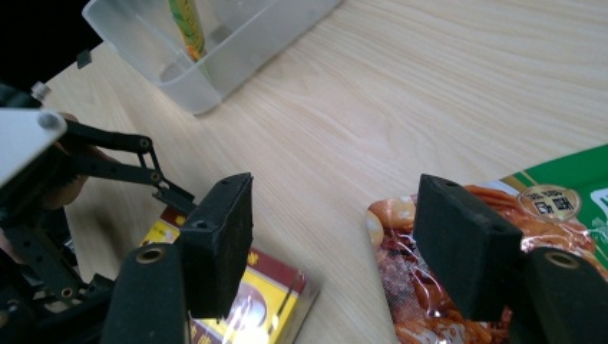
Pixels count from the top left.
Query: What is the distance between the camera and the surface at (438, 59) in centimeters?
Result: Around 24.7 centimeters
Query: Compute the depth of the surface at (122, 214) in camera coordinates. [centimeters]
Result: Around 27.0 centimeters
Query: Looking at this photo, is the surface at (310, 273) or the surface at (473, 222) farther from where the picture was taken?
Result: The surface at (310, 273)
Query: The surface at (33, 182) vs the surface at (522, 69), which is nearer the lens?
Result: The surface at (33, 182)
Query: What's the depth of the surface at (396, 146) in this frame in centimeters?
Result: Around 21.7 centimeters
